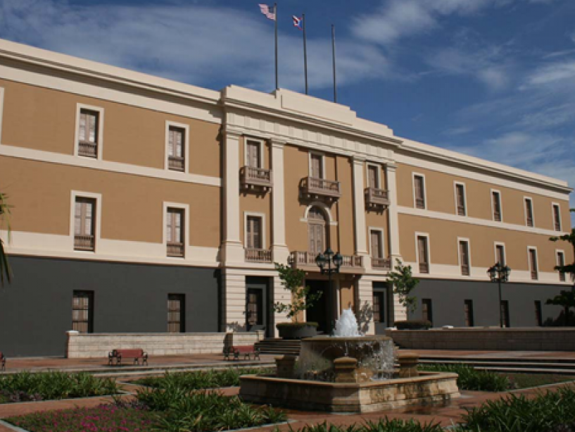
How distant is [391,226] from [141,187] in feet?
52.0

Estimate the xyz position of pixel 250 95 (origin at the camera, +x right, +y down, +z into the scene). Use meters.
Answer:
(-1.88, -6.16, 31.13)

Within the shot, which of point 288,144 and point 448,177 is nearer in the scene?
point 288,144

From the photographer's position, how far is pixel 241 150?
1199 inches

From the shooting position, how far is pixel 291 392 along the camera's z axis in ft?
36.2

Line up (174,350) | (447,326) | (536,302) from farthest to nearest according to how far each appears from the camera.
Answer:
(536,302), (447,326), (174,350)

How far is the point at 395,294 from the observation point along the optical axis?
116 feet

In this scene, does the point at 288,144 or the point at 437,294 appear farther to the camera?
the point at 437,294

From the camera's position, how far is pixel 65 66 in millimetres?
25210

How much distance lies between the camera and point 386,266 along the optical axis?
1392 inches

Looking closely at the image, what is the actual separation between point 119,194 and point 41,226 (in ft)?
12.3

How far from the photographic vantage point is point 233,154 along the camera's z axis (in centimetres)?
2998

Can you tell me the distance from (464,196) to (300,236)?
1533 cm

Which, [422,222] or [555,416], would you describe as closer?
[555,416]

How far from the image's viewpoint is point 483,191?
144ft

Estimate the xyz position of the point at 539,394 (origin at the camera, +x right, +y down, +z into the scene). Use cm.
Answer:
(394, 279, 977)

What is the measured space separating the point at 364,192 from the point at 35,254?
18.8 metres

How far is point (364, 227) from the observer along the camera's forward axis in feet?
114

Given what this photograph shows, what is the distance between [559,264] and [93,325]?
125 ft

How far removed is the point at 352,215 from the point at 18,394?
2459 centimetres

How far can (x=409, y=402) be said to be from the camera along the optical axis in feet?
35.7

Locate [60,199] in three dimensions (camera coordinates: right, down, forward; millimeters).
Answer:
(-9309, -694, 24523)

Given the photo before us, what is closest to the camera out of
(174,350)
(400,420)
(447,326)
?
(400,420)
